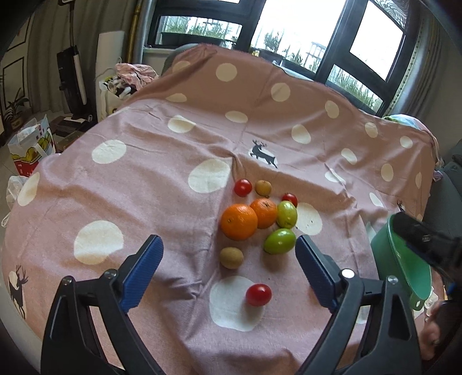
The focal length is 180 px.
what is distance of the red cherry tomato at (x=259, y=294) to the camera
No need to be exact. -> Somewhere near 153 millimeters.
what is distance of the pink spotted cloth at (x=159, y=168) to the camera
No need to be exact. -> Somewhere near 262 millimeters.
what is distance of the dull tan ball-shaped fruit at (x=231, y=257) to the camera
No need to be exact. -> Somewhere near 182 millimeters.
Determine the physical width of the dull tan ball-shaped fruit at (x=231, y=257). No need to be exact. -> 26 millimeters or so.
